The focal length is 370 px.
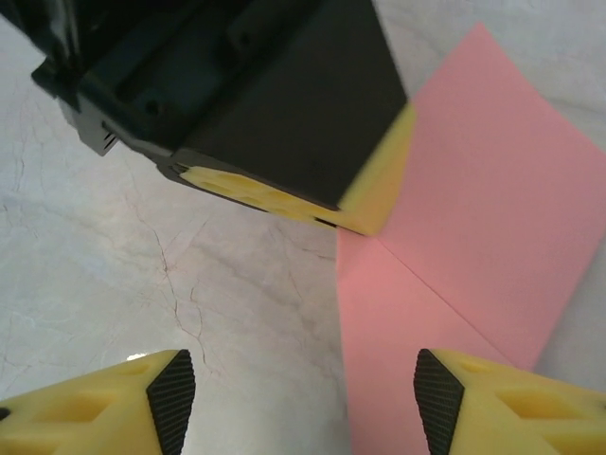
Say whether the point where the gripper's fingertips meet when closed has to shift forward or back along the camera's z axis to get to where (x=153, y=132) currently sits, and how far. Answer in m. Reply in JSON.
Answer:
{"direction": "back", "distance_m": 0.020}

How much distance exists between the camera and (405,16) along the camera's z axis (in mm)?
254

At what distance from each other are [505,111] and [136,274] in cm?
21.3

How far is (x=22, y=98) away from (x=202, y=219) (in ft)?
0.636

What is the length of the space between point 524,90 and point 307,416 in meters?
0.203

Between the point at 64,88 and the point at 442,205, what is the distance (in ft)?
0.516

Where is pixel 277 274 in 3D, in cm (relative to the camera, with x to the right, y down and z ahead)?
(-1.0, 2.2, 17.8)

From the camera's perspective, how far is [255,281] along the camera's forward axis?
0.178 m

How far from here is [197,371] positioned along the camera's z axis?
6.37 inches

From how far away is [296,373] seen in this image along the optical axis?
15.5 cm

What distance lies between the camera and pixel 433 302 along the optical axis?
159 mm

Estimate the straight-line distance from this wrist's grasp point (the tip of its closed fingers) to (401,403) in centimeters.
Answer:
7.2

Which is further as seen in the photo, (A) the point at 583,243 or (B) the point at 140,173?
(B) the point at 140,173

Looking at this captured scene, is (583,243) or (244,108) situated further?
(583,243)

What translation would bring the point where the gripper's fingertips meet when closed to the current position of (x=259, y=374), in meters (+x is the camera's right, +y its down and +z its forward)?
(-0.018, 0.027, 0.064)

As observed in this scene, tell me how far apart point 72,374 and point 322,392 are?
4.52 inches

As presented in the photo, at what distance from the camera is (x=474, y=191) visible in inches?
7.14

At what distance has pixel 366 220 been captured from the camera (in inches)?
4.19

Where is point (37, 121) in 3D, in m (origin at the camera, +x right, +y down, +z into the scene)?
(-0.183, -0.075, 0.258)

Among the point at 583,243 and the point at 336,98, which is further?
the point at 583,243

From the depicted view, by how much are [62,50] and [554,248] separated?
190 millimetres

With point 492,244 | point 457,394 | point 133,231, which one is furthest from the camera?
point 133,231

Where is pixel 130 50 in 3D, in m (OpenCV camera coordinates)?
(-0.032, -0.034, 0.070)

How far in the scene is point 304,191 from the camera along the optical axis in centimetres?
8.5

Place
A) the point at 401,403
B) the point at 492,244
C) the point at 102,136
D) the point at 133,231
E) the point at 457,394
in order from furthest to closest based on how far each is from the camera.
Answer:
1. the point at 133,231
2. the point at 492,244
3. the point at 401,403
4. the point at 102,136
5. the point at 457,394

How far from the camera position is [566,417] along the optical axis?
0.202 ft

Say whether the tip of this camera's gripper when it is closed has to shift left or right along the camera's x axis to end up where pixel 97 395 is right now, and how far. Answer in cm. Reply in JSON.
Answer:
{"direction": "left", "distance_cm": 4.0}
